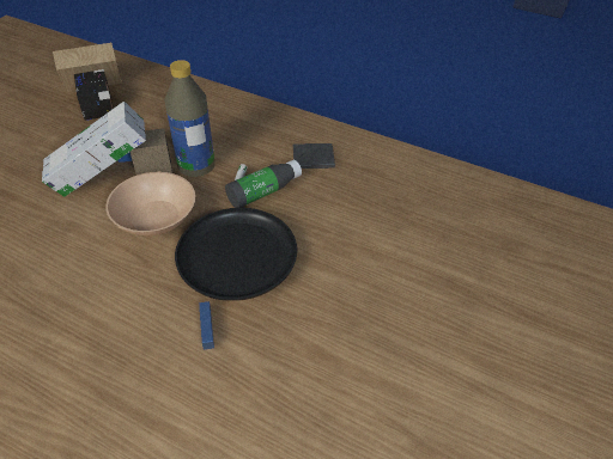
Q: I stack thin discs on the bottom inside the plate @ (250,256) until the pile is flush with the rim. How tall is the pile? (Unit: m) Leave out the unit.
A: 0.016
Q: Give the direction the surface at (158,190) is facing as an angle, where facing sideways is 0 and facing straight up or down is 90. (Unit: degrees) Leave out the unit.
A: 44
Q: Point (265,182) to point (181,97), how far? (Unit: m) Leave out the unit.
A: 0.186
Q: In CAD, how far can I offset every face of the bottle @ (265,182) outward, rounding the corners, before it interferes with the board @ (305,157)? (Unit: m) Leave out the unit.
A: 0.014
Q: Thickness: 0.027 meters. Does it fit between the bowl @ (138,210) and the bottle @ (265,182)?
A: Yes
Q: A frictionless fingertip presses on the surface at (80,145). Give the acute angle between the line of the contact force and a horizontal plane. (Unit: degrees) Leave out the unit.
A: 59
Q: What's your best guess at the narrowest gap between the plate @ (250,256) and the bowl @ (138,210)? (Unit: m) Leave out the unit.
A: 0.012
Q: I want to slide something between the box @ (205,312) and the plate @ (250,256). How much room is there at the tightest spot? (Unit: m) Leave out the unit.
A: 0.006
